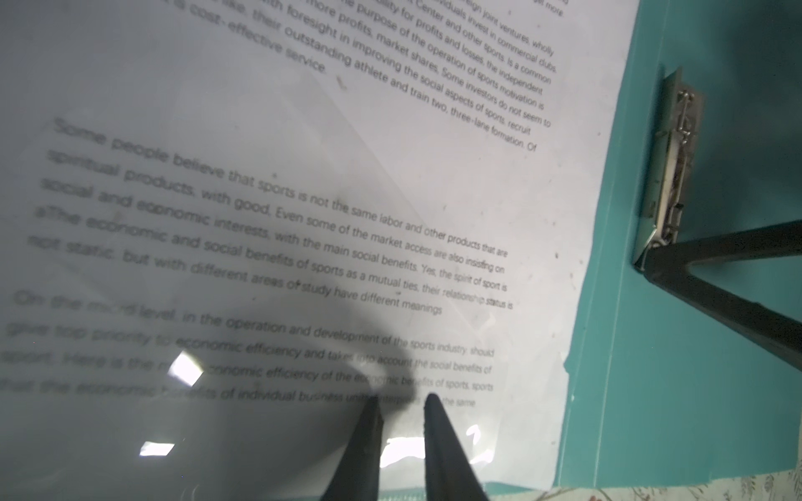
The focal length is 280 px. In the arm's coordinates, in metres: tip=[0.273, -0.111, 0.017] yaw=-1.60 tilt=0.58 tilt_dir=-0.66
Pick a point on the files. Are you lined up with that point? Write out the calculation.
Files: at (433, 151)
Where the gripper would land: (391, 402)
Error right in the picture ~ 0.017 m
Error up in the picture ~ 0.085 m
Picture right, in the arm's axes = (cos(yaw), sin(yaw)) = (cos(-1.60), sin(-1.60)) = (-0.029, -1.000)
Picture up, in the arm's axes = (-sin(yaw), cos(yaw)) = (1.000, -0.029)
Move = error right * picture right + error up * picture up = 0.017 * (-0.029, -1.000) + 0.085 * (1.000, -0.029) = (0.085, -0.019) m
Target = tip + move = (0.273, -0.111) + (0.085, -0.019) = (0.358, -0.130) m
Length of the move = sqrt(0.085**2 + (-0.019)**2) = 0.087 m
Lined up (within 0.02 m)? 0.087 >= 0.02, so no
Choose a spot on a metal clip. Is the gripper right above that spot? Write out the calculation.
Metal clip: at (677, 173)
Where the gripper would land: (391, 402)
Error right in the picture ~ 0.156 m
Error up in the picture ~ 0.087 m
Picture right, in the arm's axes = (cos(yaw), sin(yaw)) = (cos(-1.60), sin(-1.60)) = (-0.029, -1.000)
Picture up, in the arm's axes = (-sin(yaw), cos(yaw)) = (1.000, -0.029)
Move = error right * picture right + error up * picture up = 0.156 * (-0.029, -1.000) + 0.087 * (1.000, -0.029) = (0.082, -0.159) m
Target = tip + move = (0.273, -0.111) + (0.082, -0.159) = (0.355, -0.270) m
Length of the move = sqrt(0.082**2 + (-0.159)**2) = 0.179 m
Lined up (within 0.02 m)? 0.179 >= 0.02, so no
